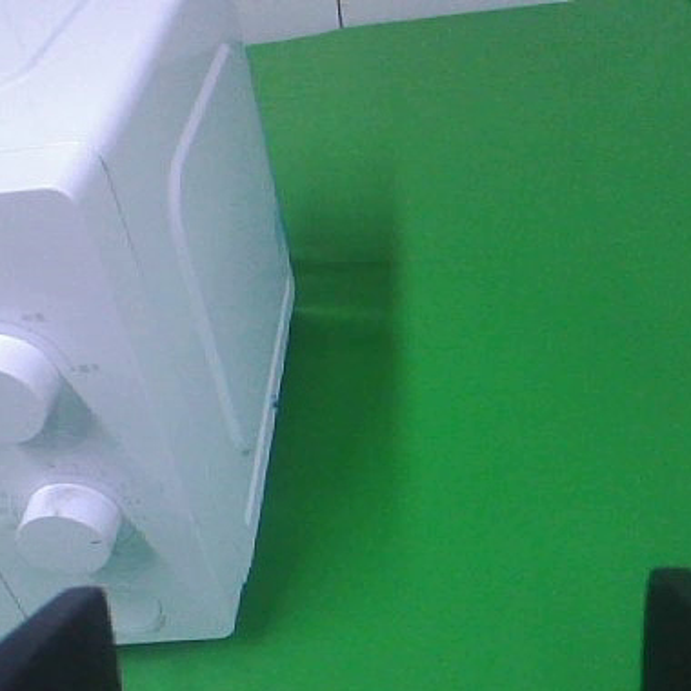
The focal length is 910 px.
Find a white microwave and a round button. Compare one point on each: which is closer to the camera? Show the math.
White microwave: pixel (39, 271), depth ≈ 29.0 cm
Round button: pixel (70, 522), depth ≈ 34.0 cm
Compare the depths: 29.0 < 34.0
Closer: white microwave
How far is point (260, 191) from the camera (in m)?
0.540
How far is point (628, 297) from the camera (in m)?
0.600
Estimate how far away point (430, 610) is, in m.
0.429
